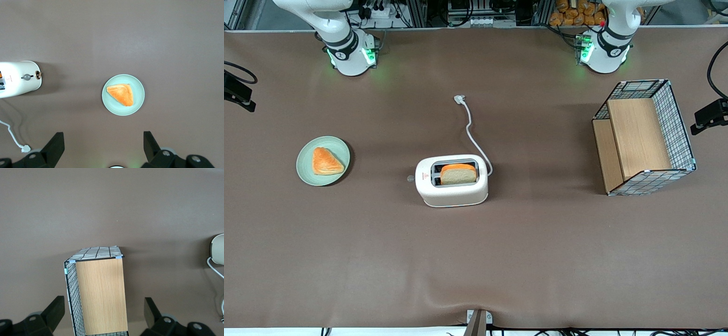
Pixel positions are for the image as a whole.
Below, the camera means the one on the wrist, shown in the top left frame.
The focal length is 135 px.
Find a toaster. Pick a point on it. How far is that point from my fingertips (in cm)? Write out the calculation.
Where the fingertips would meet: pixel (105, 130), depth ≈ 15.5 cm
Toaster: pixel (19, 78), depth ≈ 47.8 cm
Forward = object depth - fingertip depth = 47.8 - 15.5 = 32.3 cm
Right of the fingertips ≈ -32.7 cm
Down from the fingertips ≈ -7.3 cm
Total distance = sqrt(forward^2 + right^2 + down^2) = sqrt(32.3^2 + (-32.7)^2 + (-7.3)^2) = 46.5 cm
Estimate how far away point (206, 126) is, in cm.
69.2
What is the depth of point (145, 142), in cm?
13.4
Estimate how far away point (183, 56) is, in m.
0.631
